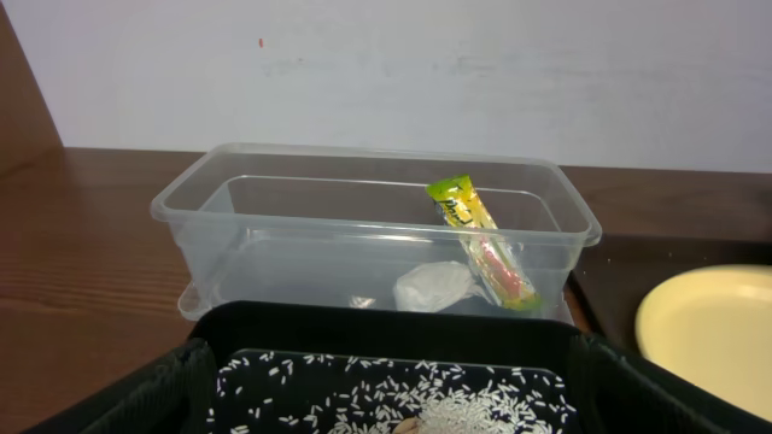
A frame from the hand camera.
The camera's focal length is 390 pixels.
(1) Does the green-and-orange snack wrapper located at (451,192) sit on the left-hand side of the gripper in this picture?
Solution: no
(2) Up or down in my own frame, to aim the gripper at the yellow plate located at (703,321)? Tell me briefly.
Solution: Shift down.
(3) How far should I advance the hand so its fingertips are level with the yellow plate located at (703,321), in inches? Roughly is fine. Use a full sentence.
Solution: The remaining forward travel before the fingers are even with the yellow plate located at (703,321) is 7 in.
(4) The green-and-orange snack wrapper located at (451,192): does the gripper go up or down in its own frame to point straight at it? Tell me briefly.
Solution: Move down.
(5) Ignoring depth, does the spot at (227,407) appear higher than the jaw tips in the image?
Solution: No.
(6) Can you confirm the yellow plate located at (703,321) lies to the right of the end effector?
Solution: yes
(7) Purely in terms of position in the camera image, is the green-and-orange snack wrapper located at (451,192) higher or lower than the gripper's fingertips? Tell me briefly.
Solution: In the camera image, the green-and-orange snack wrapper located at (451,192) appears higher than the gripper's fingertips.
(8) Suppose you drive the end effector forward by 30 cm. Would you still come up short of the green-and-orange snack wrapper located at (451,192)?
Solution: no
